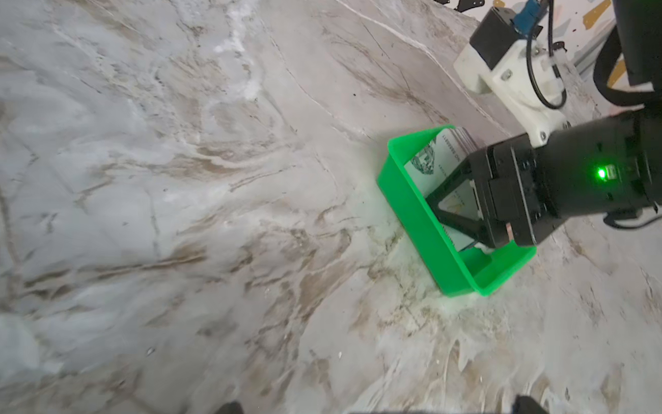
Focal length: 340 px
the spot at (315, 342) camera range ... 213 mm
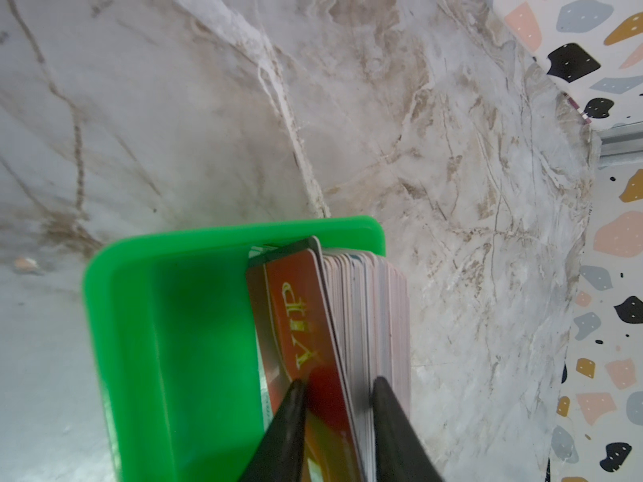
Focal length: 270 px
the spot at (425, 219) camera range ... 180 mm
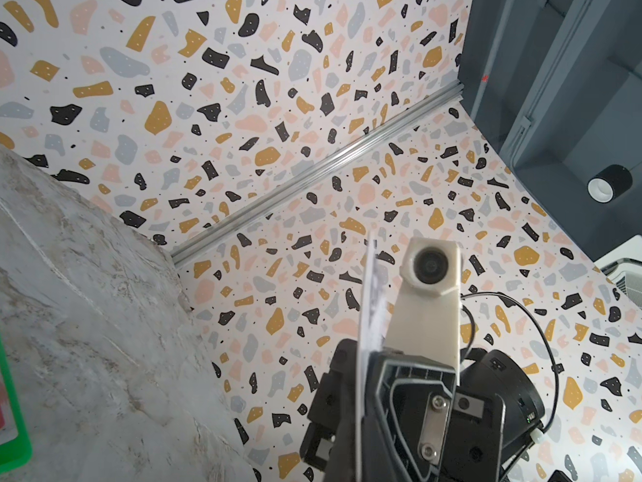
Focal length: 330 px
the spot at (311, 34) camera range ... 639 mm
